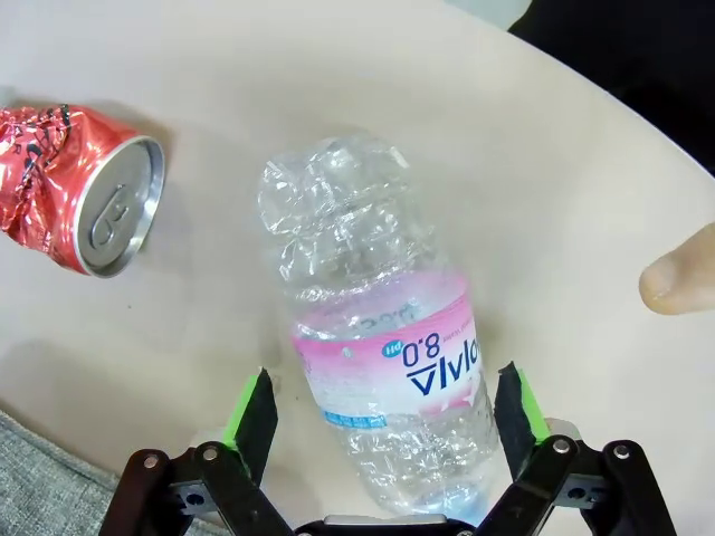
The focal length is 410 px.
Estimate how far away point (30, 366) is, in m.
0.160
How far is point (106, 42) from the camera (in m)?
0.128
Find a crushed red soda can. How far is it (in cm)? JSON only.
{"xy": [80, 175], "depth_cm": 9.7}
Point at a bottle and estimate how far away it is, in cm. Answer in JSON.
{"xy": [385, 341], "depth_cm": 11.2}
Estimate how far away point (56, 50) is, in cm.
12.6
